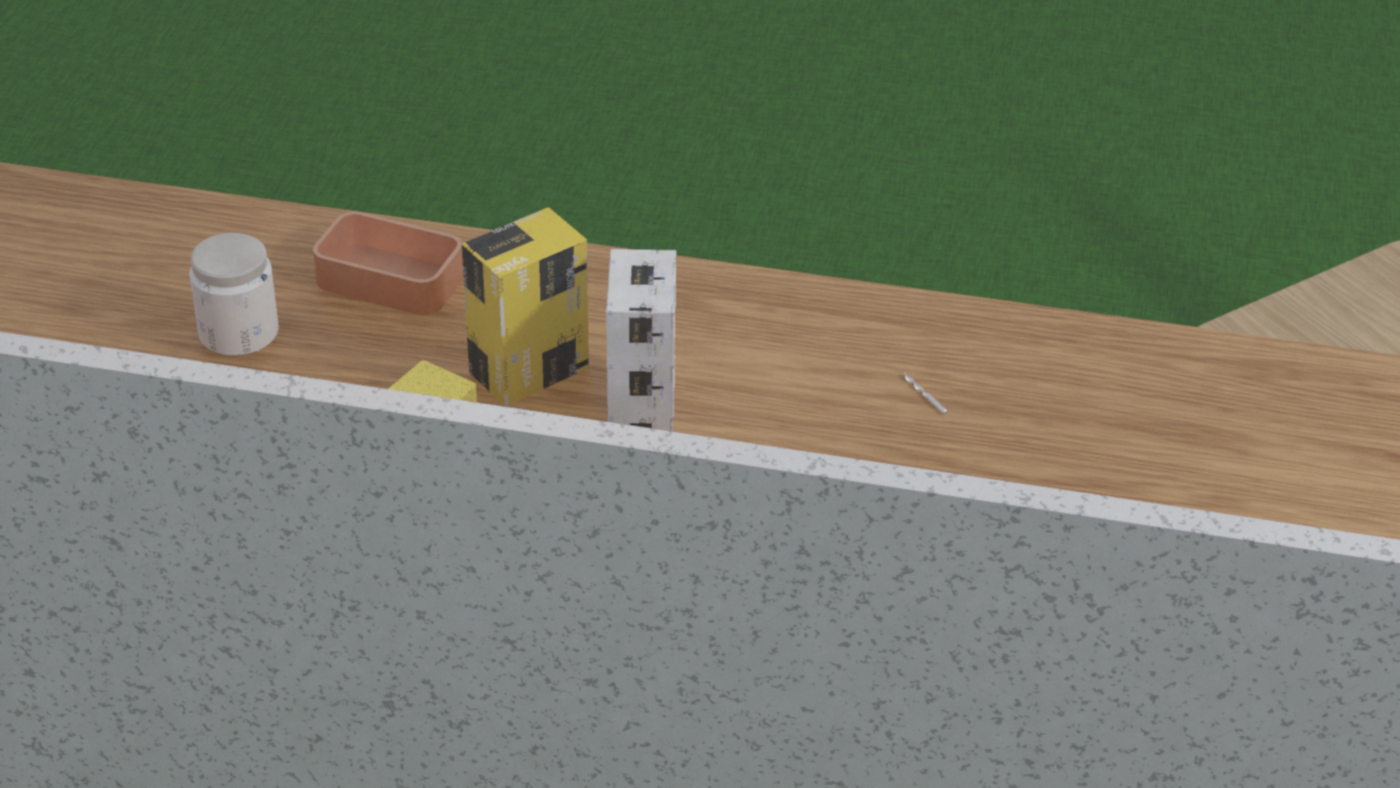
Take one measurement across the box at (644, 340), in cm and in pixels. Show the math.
Physical span ≈ 6.1 cm
Edge pixels: (607, 340), (674, 340)
Apparent span = 674 - 607 = 67 px
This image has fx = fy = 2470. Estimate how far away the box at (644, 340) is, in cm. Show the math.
Distance from the camera = focal length * physical span / apparent span = 2470 * 6.1 / 67 = 224.9 cm
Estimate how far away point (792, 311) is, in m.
2.469
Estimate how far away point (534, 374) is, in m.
2.351
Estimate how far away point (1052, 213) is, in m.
4.141
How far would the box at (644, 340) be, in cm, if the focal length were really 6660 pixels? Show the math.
Distance from the camera = focal length * physical span / apparent span = 6660 * 6.1 / 67 = 606.4 cm
